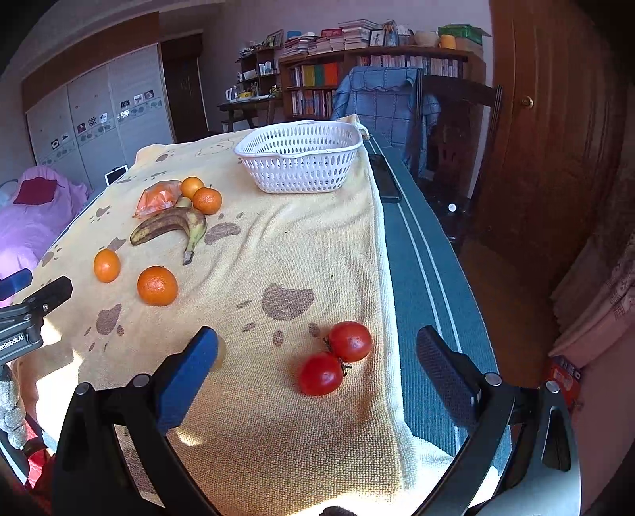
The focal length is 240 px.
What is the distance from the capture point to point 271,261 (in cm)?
23.2

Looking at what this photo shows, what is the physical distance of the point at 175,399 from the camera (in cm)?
6.3

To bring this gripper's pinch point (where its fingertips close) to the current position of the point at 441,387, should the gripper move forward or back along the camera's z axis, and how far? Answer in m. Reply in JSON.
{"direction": "back", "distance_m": 0.052}

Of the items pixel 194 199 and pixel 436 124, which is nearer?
pixel 194 199

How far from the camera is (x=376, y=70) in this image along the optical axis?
3.094ft

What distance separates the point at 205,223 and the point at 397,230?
22.5cm

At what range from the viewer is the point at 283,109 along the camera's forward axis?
190.1cm

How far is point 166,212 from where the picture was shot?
27.4cm

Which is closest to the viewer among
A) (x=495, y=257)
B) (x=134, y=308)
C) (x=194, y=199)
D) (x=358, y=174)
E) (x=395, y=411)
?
(x=395, y=411)

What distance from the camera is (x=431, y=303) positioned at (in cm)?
19.3

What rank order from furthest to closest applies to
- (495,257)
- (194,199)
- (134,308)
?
(495,257)
(194,199)
(134,308)

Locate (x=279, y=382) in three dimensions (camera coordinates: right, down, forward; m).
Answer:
(-0.023, 0.081, 0.147)

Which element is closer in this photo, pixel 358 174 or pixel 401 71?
pixel 358 174

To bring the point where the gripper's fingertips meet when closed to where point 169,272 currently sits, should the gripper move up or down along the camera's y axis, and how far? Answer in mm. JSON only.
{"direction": "up", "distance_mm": 25}

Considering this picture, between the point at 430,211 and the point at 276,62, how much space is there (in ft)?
8.711

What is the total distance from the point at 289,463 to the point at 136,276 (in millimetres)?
248

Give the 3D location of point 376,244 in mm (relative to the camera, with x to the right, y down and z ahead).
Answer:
(61, -16, 237)

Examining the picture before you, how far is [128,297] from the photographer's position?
20.1 centimetres

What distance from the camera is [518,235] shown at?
104.9 centimetres

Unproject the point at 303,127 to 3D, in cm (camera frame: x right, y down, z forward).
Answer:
(-1.9, -22.5, 37.1)

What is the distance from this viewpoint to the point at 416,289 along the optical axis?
0.672 ft

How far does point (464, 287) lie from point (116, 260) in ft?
1.270

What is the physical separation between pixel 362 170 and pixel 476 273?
3.699ft

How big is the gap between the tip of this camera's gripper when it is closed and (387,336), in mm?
66

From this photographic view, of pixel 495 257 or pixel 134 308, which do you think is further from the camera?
pixel 495 257

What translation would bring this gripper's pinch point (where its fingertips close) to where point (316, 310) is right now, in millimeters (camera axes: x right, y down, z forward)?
(0, 3, 62)

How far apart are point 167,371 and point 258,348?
0.341 feet
